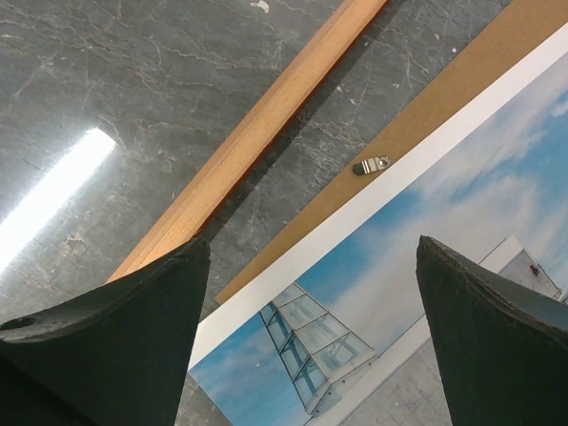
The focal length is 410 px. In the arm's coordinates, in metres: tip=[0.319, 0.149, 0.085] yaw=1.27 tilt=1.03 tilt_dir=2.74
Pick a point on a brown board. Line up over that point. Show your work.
Brown board: at (547, 2)
Spot straight below the gripper: (290, 249)
Offset right in the image ≈ 0.163 m
Offset up in the image ≈ 0.157 m
Image right, in the arm's axes = (cos(yaw), sin(yaw)) = (cos(1.27), sin(1.27)) = (0.296, 0.955)
Image up, in the arm's axes = (-sin(yaw), cos(yaw)) = (-0.955, 0.296)
Move = offset right × image right + offset up × image up = 0.163 × (0.296, 0.955) + 0.157 × (-0.955, 0.296) = (-0.102, 0.202) m
Goal = tip + move = (0.319, 0.149) + (-0.102, 0.202) = (0.217, 0.351) m
Length of the move = √((-0.102)² + 0.202²) = 0.226 m
Lined up to begin with (within 0.02 m)? 0.226 ≥ 0.02, so no
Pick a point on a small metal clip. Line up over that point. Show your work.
Small metal clip: at (374, 164)
Spot straight below the gripper: (290, 249)
Offset right in the image ≈ 0.046 m
Offset up in the image ≈ 0.048 m
Image right, in the arm's axes = (cos(yaw), sin(yaw)) = (cos(1.27), sin(1.27)) = (0.296, 0.955)
Image up, in the arm's axes = (-sin(yaw), cos(yaw)) = (-0.955, 0.296)
Move = offset right × image right + offset up × image up = 0.046 × (0.296, 0.955) + 0.048 × (-0.955, 0.296) = (-0.032, 0.058) m
Goal = tip + move = (0.319, 0.149) + (-0.032, 0.058) = (0.287, 0.207) m
Length of the move = √((-0.032)² + 0.058²) = 0.066 m
Lined up to begin with (within 0.02 m)? 0.066 ≥ 0.02, so no
